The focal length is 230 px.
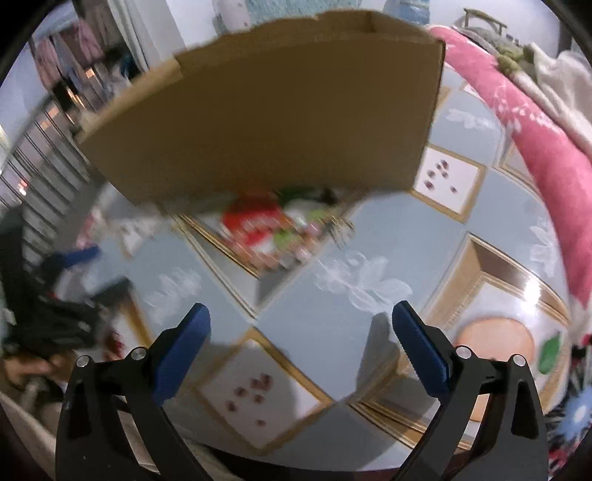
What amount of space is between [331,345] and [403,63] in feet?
0.50

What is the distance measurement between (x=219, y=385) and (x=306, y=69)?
0.598 feet

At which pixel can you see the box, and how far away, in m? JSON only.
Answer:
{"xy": [266, 121], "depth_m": 0.118}

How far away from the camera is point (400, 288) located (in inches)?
4.95

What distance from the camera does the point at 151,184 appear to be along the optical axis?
17.5 cm

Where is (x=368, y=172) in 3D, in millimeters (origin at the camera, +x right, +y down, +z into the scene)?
(47, -50, 151)

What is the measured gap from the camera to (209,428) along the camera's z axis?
0.10 metres

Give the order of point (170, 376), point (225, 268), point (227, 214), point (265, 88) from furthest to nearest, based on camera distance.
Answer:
point (227, 214) → point (225, 268) → point (265, 88) → point (170, 376)

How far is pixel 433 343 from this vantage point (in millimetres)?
73

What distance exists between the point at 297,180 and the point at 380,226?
70 millimetres

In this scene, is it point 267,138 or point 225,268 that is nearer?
point 267,138

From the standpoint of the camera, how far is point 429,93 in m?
0.09

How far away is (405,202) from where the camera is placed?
0.499ft

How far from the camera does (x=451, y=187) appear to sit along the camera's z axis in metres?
0.15

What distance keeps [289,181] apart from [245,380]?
0.14 m

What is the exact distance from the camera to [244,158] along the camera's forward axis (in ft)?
0.48

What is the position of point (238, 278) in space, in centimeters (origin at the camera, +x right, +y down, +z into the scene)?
(-4.2, 2.4, 14.7)

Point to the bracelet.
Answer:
(340,231)

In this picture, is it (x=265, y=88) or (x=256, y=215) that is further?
(x=256, y=215)

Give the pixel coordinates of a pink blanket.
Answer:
(536, 141)
